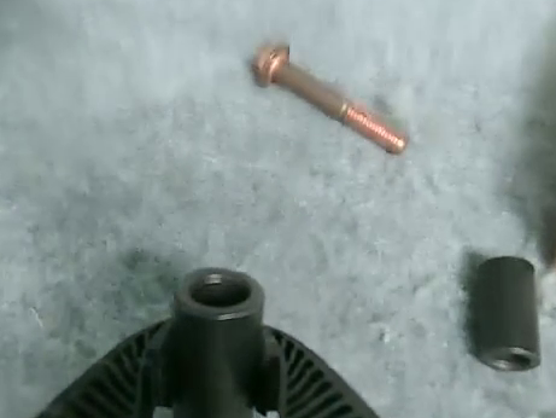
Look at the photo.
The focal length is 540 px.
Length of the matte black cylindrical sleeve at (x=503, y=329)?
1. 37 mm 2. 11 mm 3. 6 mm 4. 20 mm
1
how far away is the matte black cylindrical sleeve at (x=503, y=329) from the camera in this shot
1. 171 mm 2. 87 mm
1
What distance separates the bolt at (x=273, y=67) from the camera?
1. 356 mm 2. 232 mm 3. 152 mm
2
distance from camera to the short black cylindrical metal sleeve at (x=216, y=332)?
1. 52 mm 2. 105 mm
2
